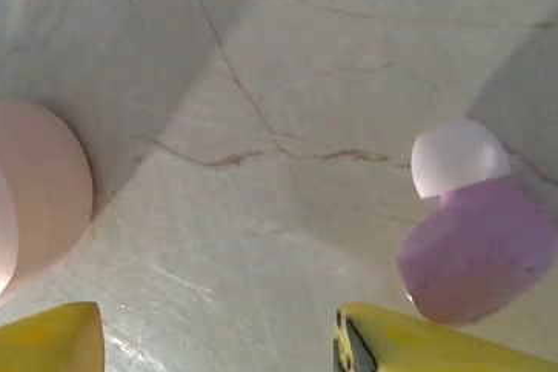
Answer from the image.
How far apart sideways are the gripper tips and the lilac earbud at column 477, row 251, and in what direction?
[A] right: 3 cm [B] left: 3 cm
A
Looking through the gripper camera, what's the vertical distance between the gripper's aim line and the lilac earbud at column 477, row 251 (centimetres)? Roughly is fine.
Up: 2 cm.
